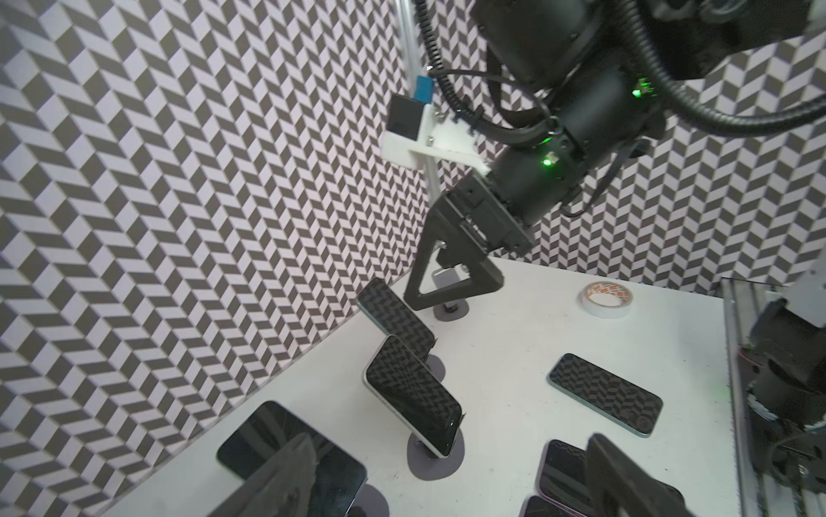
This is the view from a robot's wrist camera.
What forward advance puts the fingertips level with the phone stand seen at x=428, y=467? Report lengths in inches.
About 7.3 in along the axis.
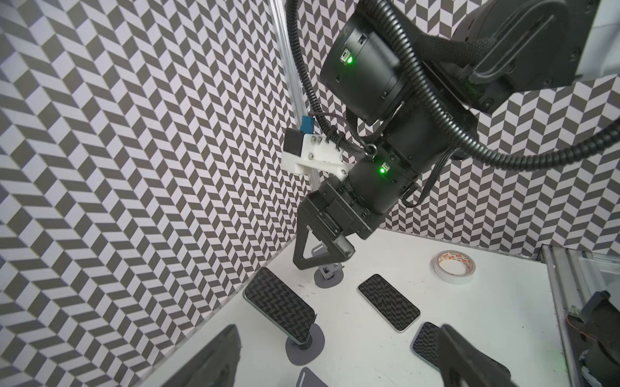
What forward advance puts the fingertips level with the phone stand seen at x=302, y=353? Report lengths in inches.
About 8.5 in along the axis.
